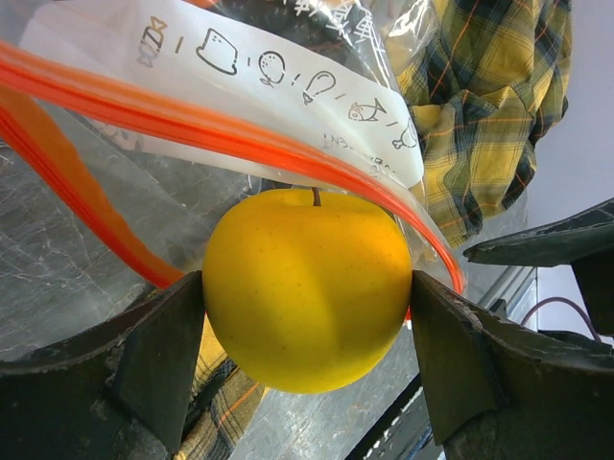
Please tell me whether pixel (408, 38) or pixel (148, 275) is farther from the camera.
pixel (408, 38)
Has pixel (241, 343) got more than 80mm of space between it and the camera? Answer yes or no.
Yes
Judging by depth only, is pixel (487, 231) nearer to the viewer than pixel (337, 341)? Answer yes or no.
No
